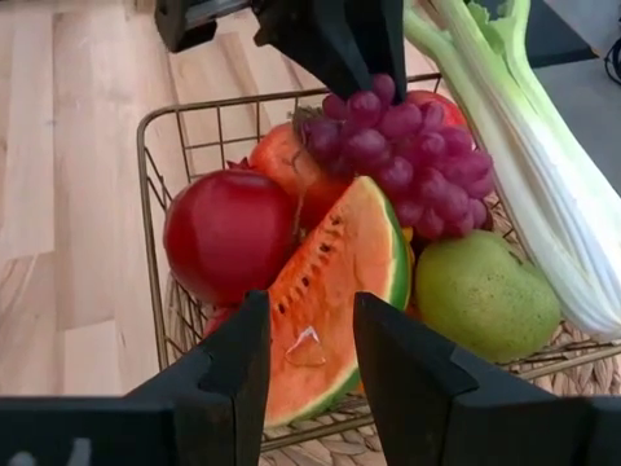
Work out how far the purple grapes @ (410, 148) is from the camera's viewpoint.

0.232 m

From where the camera is, is the long leek @ (540, 194) the more distant one compared to the watermelon slice @ (334, 298)? Return a boolean.

true

how much further is the green pear @ (488, 298) than the spot at pixel (395, 364) from the cam

0.142 m

Tell me the distance from the camera to the spot at pixel (406, 289).

0.206 m

For the log: distance between the long leek @ (540, 194) and the spot at pixel (406, 289)?

0.119 m

How much distance separates the camera from the spot at pixel (40, 108)?

0.441 m

So how far away from us is the spot at pixel (208, 117) in this picture?

0.460 m

For this image, is the camera closer to the spot at pixel (294, 324) or not, when compared with the spot at pixel (463, 57)? Return a boolean.

true

